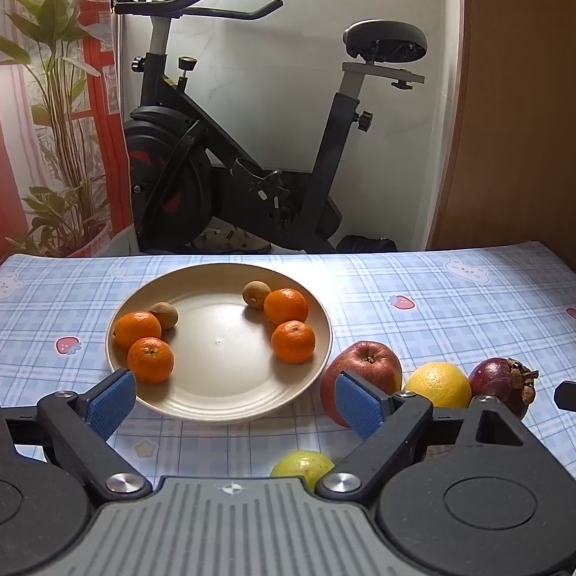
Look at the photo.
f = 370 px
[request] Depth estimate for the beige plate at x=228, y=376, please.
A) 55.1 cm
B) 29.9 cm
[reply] B
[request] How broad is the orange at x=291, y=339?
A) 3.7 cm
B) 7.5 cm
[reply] A
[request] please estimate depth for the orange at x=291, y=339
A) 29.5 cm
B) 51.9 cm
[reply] A
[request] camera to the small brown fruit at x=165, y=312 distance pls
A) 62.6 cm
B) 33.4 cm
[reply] B
